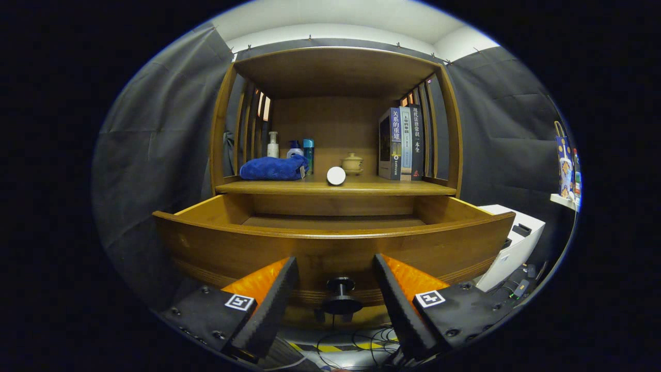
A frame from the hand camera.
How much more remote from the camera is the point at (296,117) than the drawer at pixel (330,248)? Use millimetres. 461 mm
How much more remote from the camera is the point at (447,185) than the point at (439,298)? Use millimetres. 289 mm
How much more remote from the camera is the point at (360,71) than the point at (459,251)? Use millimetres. 215 mm
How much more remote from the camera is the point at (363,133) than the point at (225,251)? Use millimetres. 480 mm
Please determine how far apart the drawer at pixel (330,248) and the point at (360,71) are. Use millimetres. 525 mm
